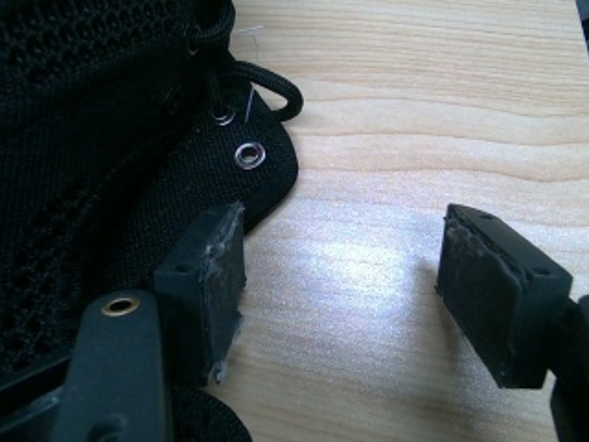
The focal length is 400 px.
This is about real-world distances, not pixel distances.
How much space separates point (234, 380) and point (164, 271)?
0.04 m

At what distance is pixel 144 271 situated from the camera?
3.99 inches

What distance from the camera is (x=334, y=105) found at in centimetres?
13.8

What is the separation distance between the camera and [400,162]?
0.415 ft

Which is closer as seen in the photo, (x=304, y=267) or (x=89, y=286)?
(x=89, y=286)

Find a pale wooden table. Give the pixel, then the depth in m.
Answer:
[473, 111], 0.135 m

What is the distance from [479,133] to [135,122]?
106mm

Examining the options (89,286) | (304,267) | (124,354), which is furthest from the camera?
(304,267)

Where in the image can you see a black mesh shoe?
[39,139]

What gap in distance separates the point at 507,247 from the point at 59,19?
9.3cm

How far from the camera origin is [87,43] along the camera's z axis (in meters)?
0.08

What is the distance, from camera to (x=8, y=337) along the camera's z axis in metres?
0.07

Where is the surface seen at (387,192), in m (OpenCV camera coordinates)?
(0.029, -0.009, 0.122)

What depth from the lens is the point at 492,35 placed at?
5.99 inches

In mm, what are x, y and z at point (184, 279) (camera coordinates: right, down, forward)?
(-18, 10, 67)

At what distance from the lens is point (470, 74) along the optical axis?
0.14 meters

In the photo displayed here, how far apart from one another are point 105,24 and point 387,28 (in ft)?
0.36

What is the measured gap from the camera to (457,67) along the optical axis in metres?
0.14
